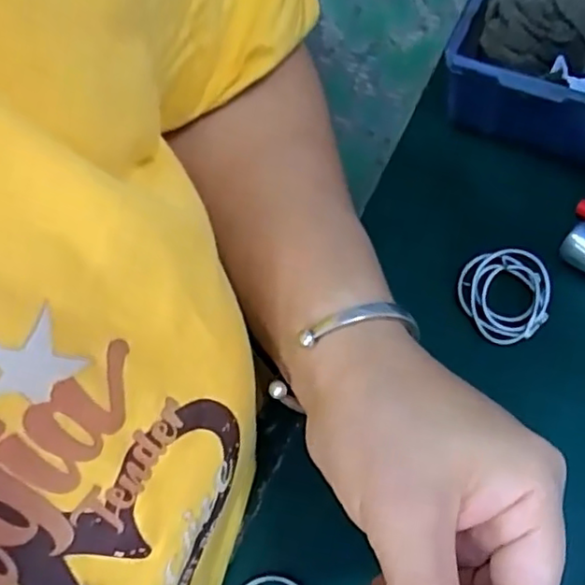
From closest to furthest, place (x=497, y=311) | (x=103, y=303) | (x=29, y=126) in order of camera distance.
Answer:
(x=29, y=126) < (x=103, y=303) < (x=497, y=311)

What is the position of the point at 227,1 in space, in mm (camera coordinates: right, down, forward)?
(-20, -99, 240)

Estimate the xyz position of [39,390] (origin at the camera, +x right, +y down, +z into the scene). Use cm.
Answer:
(-5.6, 2.4, 15.1)

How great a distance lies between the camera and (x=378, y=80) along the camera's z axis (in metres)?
1.354

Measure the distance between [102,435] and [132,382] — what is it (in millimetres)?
15

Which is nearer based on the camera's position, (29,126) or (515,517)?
(29,126)

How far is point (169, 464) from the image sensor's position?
0.179m

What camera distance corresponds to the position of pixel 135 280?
16.2 cm

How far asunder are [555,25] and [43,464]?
31.5 cm

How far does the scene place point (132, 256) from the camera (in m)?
0.161

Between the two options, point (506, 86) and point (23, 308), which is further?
point (506, 86)

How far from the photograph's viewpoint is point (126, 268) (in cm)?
16.0

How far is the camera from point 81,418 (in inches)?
6.28

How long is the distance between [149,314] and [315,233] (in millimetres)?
78

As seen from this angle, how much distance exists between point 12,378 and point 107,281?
0.097ft

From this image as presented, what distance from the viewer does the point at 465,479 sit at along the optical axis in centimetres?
16.5

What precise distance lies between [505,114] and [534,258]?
0.259 feet

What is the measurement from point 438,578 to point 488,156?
0.255 m

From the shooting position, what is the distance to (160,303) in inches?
6.75

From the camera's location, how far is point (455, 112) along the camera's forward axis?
0.345m

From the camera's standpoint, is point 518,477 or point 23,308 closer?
point 23,308

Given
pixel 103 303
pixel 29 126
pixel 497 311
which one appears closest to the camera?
pixel 29 126

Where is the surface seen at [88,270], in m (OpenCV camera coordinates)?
(-0.045, -0.004, 0.152)
